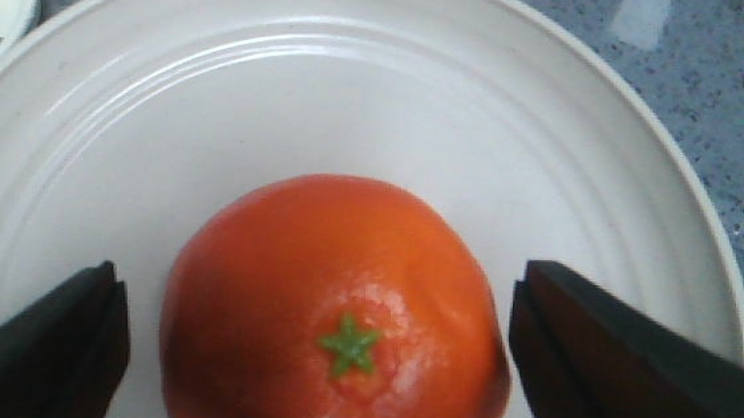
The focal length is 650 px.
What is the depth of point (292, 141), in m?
0.182
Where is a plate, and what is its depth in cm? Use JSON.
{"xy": [226, 73], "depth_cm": 18.3}
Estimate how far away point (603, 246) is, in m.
0.176
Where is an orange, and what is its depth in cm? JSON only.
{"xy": [335, 369], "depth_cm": 10.5}
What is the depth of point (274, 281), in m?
0.113
